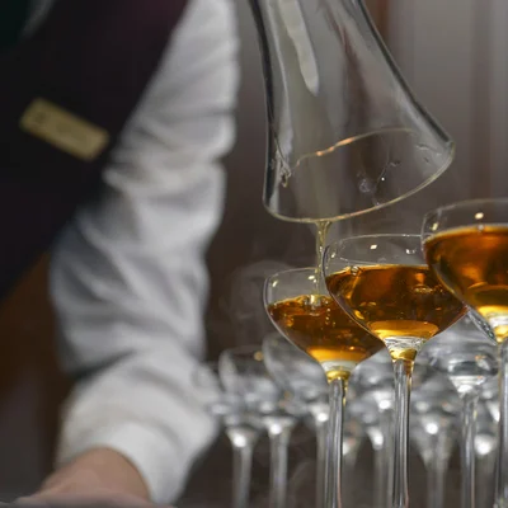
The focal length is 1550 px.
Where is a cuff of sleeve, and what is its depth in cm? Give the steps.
Position in the image: (141, 456)
Edges: (61, 443), (187, 474)
Apparent size = √((187 - 61)² + (474 - 443)²) = 130 px
Actual size ≈ 9.3 cm
Distance from the camera = focal length × actual size / apparent size = 1550 × 9.3 / 130 = 110.9 cm
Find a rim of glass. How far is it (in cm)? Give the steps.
Position in the image: (386, 202)
Edges: (282, 220), (452, 156)
Apparent size = √((452 - 282)² + (220 - 156)²) = 182 px
Actual size ≈ 9.6 cm
Distance from the camera = focal length × actual size / apparent size = 1550 × 9.6 / 182 = 81.8 cm
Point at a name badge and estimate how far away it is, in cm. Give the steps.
Position in the image: (64, 130)
Edges: (24, 112), (103, 149)
Apparent size = √((103 - 24)² + (149 - 112)²) = 87 px
Actual size ≈ 6.9 cm
Distance from the camera = focal length × actual size / apparent size = 1550 × 6.9 / 87 = 122.9 cm
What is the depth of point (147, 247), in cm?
124.0
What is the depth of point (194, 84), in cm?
129.3
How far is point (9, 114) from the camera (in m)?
1.224
